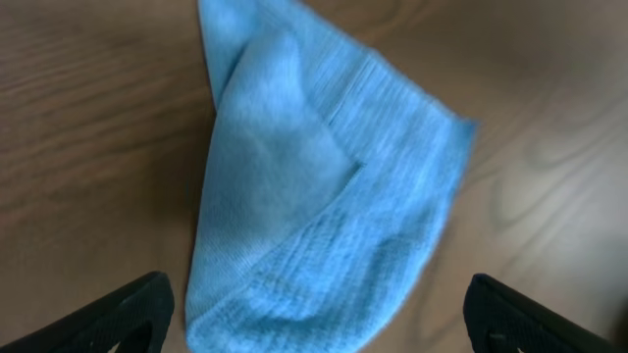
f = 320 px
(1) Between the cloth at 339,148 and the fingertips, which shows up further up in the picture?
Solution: the cloth at 339,148
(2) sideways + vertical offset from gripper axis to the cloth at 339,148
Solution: 1.9 cm to the right, then 2.4 cm down
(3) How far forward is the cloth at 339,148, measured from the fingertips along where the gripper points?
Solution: 17.8 cm
